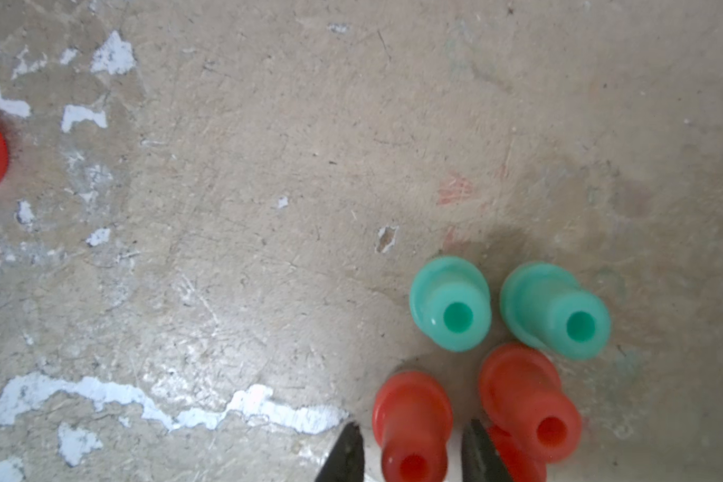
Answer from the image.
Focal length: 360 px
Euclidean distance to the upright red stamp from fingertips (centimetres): 0.5
